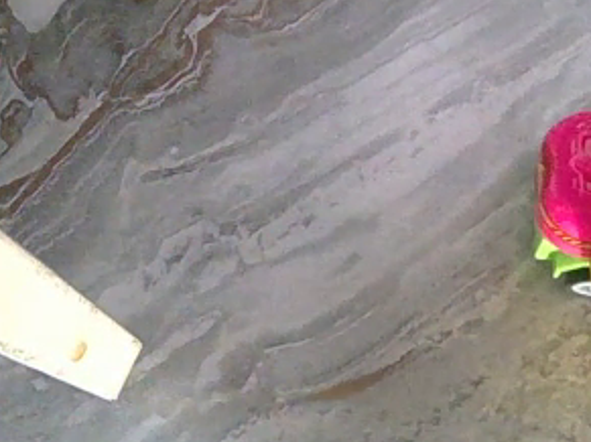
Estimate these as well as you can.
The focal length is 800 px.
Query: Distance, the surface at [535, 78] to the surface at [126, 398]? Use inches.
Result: approximately 4.4in
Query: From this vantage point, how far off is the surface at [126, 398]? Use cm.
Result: approximately 15.5cm
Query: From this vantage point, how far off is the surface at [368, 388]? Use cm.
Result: approximately 15.5cm
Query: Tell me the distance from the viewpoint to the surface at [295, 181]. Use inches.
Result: approximately 6.7in
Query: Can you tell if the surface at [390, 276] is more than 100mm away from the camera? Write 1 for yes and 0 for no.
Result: 1
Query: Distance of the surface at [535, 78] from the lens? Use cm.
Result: approximately 17.7cm
